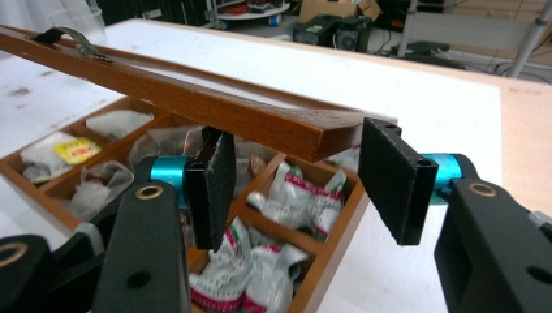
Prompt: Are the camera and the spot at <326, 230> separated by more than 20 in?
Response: no

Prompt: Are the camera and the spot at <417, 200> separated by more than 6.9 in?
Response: no

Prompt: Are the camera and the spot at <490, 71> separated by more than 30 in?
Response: yes

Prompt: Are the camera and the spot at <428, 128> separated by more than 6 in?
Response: yes

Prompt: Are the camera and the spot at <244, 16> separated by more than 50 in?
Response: yes

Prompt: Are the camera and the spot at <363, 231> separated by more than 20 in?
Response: no

